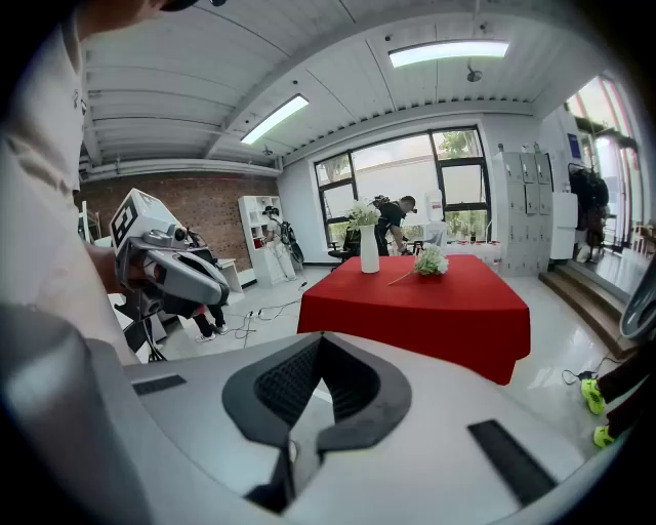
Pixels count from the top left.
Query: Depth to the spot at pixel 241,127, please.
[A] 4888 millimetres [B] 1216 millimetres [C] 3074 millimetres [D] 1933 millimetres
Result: [D] 1933 millimetres
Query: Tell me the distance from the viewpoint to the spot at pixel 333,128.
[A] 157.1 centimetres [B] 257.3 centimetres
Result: [B] 257.3 centimetres
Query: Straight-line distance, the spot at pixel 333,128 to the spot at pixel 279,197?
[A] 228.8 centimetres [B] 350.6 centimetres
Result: [A] 228.8 centimetres
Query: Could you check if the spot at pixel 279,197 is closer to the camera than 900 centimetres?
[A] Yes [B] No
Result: [A] Yes
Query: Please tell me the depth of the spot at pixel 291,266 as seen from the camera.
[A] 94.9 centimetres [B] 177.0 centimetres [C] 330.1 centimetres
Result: [C] 330.1 centimetres
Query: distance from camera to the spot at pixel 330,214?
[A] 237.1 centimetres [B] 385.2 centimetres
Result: [B] 385.2 centimetres
